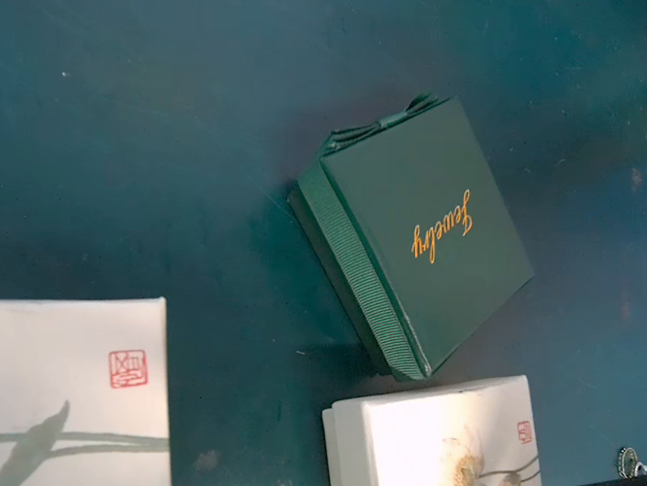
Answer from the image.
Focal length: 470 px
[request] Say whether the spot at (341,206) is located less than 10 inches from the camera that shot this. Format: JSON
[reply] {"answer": true}
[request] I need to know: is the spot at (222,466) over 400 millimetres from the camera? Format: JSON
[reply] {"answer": false}
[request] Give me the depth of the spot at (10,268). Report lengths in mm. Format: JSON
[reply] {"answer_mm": 141}
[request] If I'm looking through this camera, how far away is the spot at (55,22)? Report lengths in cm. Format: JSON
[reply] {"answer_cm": 16.7}
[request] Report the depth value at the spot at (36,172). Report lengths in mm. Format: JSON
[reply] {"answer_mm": 151}
